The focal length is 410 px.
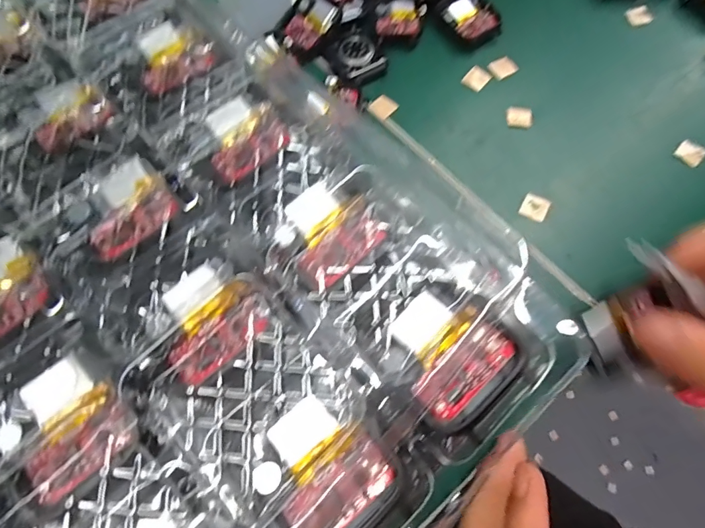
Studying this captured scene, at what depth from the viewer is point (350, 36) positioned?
0.985 ft

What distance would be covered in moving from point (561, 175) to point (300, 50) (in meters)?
0.206

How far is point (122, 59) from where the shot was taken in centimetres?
17.2

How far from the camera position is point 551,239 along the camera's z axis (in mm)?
251

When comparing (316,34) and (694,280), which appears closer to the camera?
(694,280)

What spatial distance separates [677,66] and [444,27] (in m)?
0.172

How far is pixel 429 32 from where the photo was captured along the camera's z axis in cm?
30.2

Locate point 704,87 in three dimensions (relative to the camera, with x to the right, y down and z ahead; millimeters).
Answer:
(249, -126, 294)

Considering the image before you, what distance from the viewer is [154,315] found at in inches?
4.81

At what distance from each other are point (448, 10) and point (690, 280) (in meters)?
0.246

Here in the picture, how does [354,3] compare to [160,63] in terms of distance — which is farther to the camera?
[354,3]

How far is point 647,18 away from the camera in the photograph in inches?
12.07

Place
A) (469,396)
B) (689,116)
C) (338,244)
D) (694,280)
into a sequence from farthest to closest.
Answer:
(689,116), (694,280), (338,244), (469,396)

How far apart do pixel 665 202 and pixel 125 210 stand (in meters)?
0.329

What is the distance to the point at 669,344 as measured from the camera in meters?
0.178

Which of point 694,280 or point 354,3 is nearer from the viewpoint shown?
point 694,280

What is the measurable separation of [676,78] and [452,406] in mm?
329

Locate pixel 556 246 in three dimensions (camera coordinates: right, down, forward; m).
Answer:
(0.122, -0.011, 0.249)

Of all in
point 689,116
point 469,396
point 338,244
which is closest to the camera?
point 469,396

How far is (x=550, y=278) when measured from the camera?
23.9 centimetres

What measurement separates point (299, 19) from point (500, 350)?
0.936ft

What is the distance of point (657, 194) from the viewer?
288mm

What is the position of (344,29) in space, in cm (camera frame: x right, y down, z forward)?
(-0.6, -17.2, 30.3)
